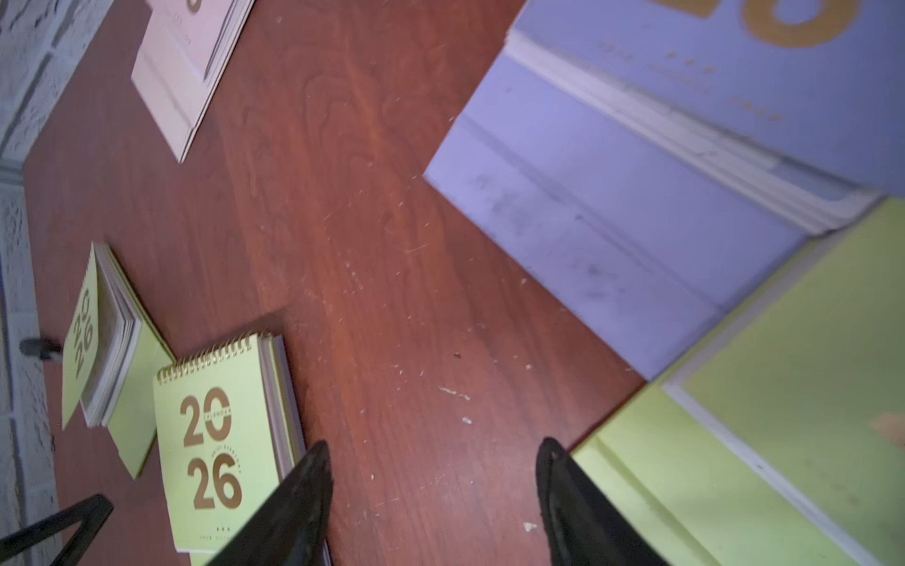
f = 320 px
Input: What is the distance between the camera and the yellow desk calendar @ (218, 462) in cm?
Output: 24.0 centimeters
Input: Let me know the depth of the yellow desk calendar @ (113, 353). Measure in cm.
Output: 33.2 centimeters
